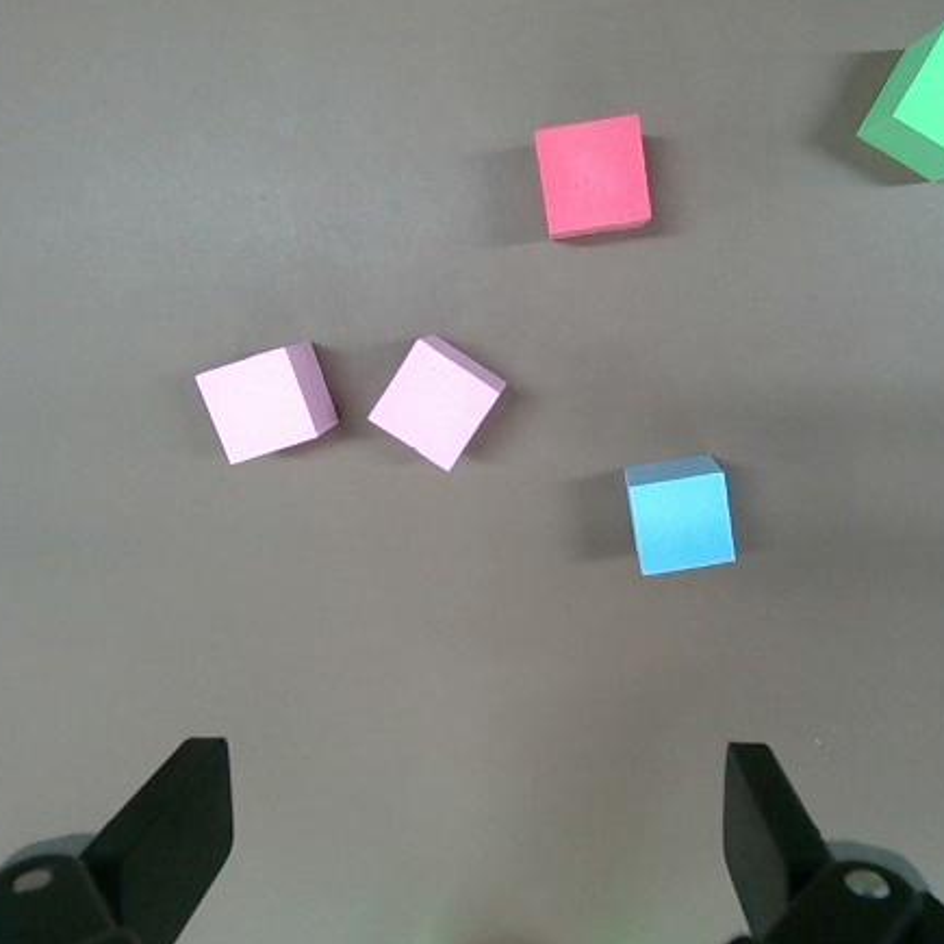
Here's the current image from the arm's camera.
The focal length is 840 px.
If the gripper's shell got scuffed by the pink block @ [439, 398], which side, left or right in the camera's view, would the scuff least likely be on?
right
If a laser pointer's dot moved from the purple block @ [270, 404] to the blue block @ [680, 502] on a screen displaying this picture, would it travel left or right?
right
If the gripper's lateral error is its position minus the blue block @ [680, 502]'s, with rightward positive in the camera view, is that error negative or positive?
negative
